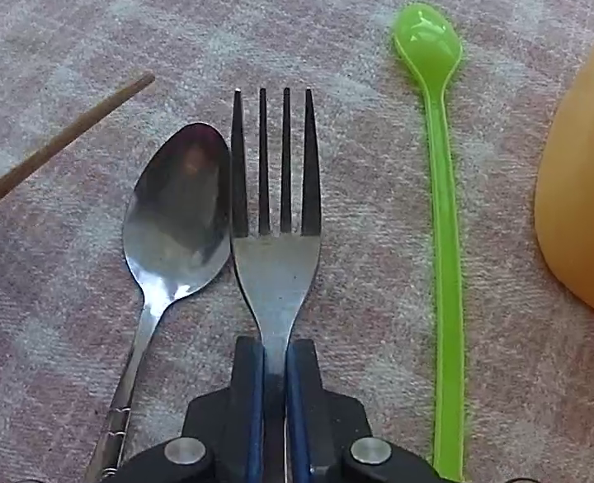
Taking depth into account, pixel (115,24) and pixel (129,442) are 15.2 cm apart.
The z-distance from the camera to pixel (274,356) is 12.7 cm.
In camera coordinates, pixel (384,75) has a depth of 16.8 cm.
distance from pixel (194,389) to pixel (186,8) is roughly 13.9 cm
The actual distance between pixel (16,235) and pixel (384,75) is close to 13.8 cm.
